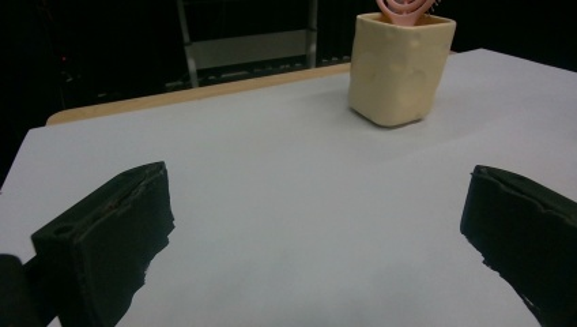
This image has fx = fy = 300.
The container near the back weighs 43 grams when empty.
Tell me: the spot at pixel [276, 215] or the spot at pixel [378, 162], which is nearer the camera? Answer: the spot at pixel [276, 215]
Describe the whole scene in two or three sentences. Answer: A cream-coloured, cup-like container stands toward the back of a mostly empty white tabletop, with a pink object sticking out of its top. Two dark gripper jaws reach in from the left and right sides. The background behind the table is dark.
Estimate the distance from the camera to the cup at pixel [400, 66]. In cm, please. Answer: 29.6 centimetres
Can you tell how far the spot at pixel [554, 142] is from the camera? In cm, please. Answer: 31.8 centimetres
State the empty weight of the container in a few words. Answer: 43 grams
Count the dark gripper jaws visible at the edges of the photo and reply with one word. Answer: Two
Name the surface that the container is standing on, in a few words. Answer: A white tabletop
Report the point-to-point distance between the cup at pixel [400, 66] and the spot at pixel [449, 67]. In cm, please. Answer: 29.4 centimetres
